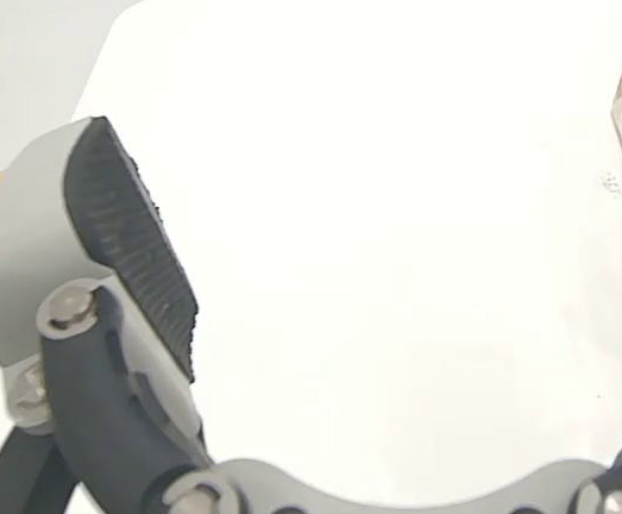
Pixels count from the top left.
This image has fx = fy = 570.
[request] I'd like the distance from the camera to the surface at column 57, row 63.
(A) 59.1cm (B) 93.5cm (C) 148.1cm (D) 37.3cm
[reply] (C)
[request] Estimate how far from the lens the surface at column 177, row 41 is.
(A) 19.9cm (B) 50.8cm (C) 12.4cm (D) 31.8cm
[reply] (B)
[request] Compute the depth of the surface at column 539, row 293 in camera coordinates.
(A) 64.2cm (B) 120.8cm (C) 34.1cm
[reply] (C)
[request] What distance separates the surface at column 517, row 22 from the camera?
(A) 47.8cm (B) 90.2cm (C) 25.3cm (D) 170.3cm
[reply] (A)
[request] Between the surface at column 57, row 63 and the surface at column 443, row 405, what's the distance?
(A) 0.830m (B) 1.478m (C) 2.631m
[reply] (B)
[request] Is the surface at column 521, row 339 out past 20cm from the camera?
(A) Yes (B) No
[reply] (A)
